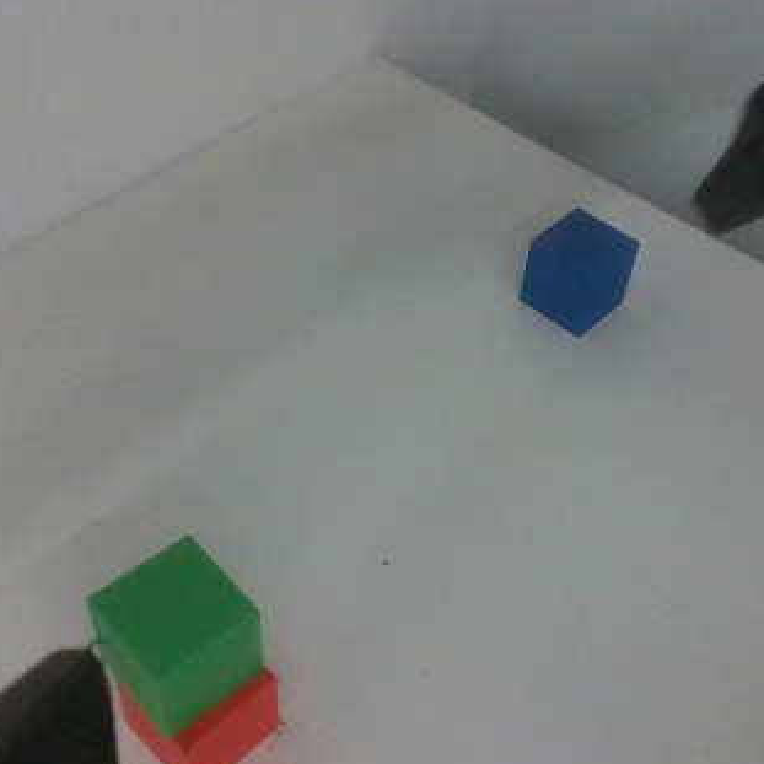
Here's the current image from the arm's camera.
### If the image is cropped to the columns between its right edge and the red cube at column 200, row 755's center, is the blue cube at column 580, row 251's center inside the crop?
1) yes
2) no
1

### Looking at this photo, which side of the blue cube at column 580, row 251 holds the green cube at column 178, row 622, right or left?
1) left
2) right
1

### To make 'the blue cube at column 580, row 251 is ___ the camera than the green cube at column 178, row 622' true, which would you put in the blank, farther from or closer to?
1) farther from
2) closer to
1

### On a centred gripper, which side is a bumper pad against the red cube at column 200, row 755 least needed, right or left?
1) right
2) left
1

